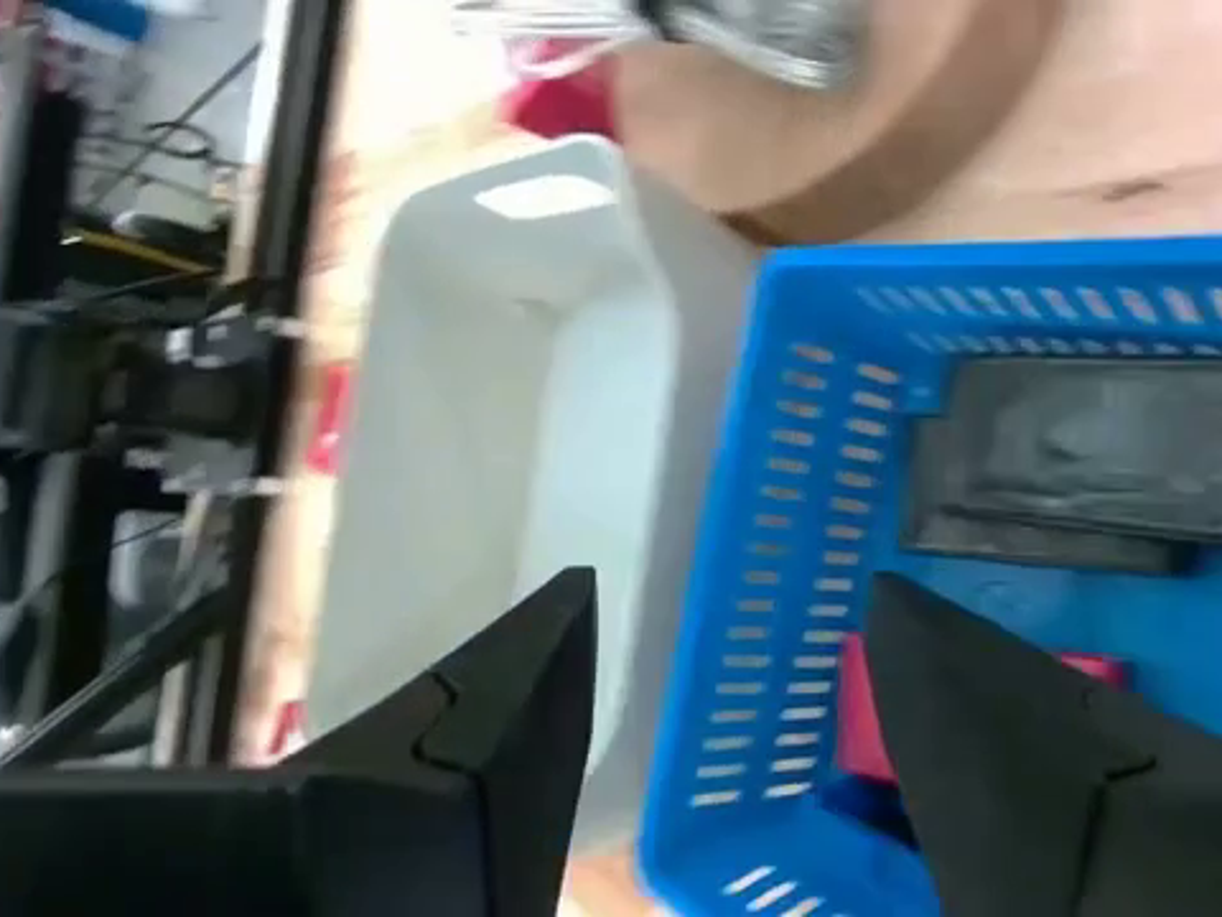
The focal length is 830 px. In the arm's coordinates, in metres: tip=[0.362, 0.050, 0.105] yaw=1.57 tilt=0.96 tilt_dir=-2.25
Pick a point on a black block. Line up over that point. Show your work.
Black block: at (1106, 447)
Going straight down, the gripper lands at: (1077, 606)
Gap right in the picture ~ 0.017 m
Gap up in the picture ~ 0.031 m
Picture right, in the arm's axes = (cos(yaw), sin(yaw)) = (cos(1.57), sin(1.57)) = (0.001, 1.000)
Picture up, in the arm's axes = (-sin(yaw), cos(yaw)) = (-1.000, 0.001)
Move = gap right * picture right + gap up * picture up = 0.017 * (0.001, 1.000) + 0.031 * (-1.000, 0.001) = (-0.031, 0.017) m
Target = tip + move = (0.362, 0.050) + (-0.031, 0.017) = (0.331, 0.067) m
Length of the move = sqrt((-0.031)**2 + 0.017**2) = 0.035 m
Lined up already (within 0.02 m)? 0.035 >= 0.02, so no
